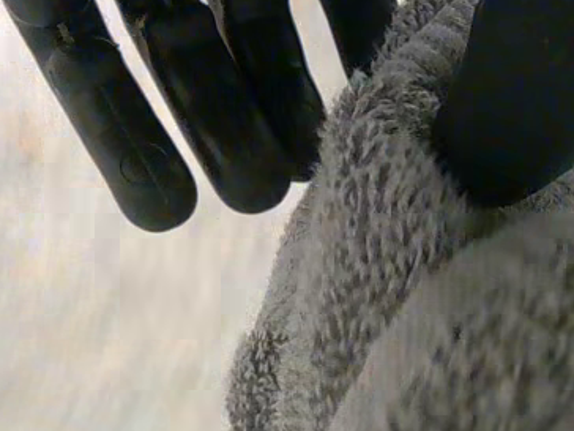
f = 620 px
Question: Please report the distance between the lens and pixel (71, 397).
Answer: 523 mm

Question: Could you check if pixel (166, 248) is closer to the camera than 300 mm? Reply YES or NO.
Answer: NO

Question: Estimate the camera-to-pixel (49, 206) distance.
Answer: 535 mm

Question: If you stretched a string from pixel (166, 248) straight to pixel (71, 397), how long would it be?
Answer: 145 mm

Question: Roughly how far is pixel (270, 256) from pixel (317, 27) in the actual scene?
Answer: 225 mm

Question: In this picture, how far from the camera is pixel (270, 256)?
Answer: 566 mm

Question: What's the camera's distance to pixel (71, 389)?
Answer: 524 mm

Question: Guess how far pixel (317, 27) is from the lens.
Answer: 598 mm

